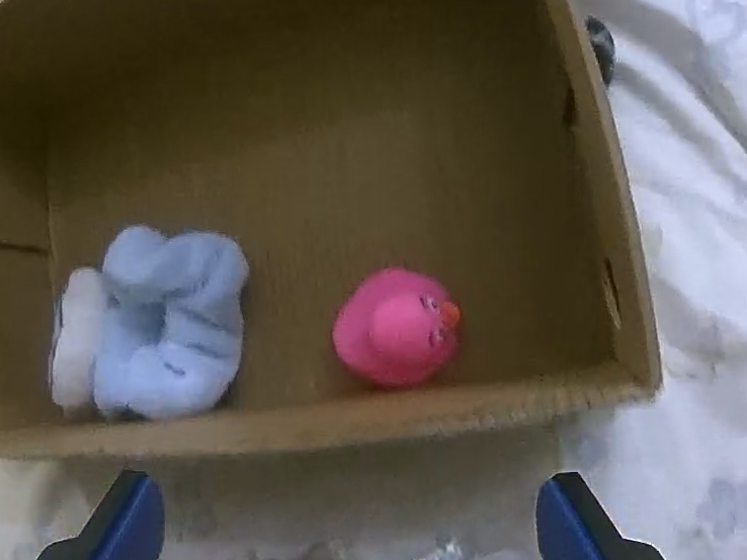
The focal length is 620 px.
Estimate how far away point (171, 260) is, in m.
0.245
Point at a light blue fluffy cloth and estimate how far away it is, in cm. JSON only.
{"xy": [165, 347], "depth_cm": 25.1}
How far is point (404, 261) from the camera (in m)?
0.255
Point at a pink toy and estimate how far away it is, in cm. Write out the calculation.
Location: (396, 325)
Edge pixels: (355, 372), (442, 285)
Size in the image = √((442 - 355)² + (372 - 285)²) = 123 px
Real size ≈ 4.7 cm
Depth = focal length × real size / size in the image = 620 × 4.7 / 123 = 23.7 cm
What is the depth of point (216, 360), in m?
0.259
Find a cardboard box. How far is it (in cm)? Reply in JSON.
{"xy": [339, 65], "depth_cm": 26.8}
